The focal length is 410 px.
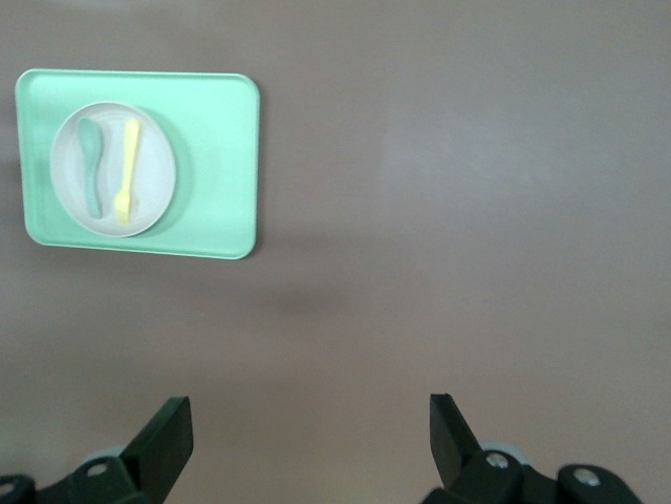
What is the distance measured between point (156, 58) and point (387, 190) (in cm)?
38.9

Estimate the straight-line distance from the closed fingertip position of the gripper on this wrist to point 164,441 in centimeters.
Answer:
5.8

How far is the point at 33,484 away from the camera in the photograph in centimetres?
10.4

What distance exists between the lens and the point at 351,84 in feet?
1.838

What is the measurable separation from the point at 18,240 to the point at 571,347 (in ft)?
2.874

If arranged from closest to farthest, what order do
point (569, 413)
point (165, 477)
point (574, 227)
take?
point (165, 477) < point (574, 227) < point (569, 413)

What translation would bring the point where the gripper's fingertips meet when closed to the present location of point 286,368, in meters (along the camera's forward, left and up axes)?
(0.470, 0.069, -0.119)

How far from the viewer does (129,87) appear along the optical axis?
0.596 meters

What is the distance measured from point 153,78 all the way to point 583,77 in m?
0.594

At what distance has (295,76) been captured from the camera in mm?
568

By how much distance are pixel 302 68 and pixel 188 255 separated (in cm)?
32.4

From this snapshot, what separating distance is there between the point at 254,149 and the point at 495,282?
0.395m

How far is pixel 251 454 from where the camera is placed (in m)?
0.664

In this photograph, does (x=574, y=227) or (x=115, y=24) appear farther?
(x=115, y=24)

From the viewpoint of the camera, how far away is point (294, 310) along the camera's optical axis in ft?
2.029

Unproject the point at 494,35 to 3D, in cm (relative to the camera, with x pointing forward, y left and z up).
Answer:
(52.9, -20.5, 28.7)

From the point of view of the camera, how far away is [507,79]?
534 millimetres

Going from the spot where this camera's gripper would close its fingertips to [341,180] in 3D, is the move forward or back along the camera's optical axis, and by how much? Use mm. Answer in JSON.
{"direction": "forward", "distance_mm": 417}

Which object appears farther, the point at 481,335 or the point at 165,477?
the point at 481,335

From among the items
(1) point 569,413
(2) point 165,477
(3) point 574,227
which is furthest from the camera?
(1) point 569,413

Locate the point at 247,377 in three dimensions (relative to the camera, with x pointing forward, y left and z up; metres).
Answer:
(0.644, 0.143, -0.197)

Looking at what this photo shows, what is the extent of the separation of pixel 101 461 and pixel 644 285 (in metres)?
0.655

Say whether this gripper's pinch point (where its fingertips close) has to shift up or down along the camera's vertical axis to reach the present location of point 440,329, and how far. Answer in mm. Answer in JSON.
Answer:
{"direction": "down", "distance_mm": 51}

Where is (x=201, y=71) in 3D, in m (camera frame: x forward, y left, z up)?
(0.583, 0.197, 0.263)

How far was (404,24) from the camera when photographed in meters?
0.540

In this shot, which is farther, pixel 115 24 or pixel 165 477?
pixel 115 24

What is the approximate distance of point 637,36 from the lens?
508 mm
